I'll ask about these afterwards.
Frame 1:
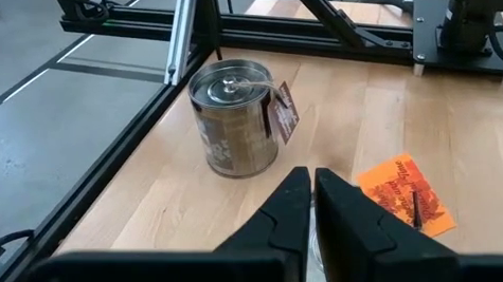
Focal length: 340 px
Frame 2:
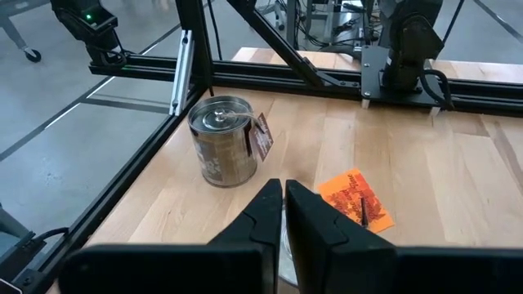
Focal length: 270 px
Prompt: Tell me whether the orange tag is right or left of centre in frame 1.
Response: right

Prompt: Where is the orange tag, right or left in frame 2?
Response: right

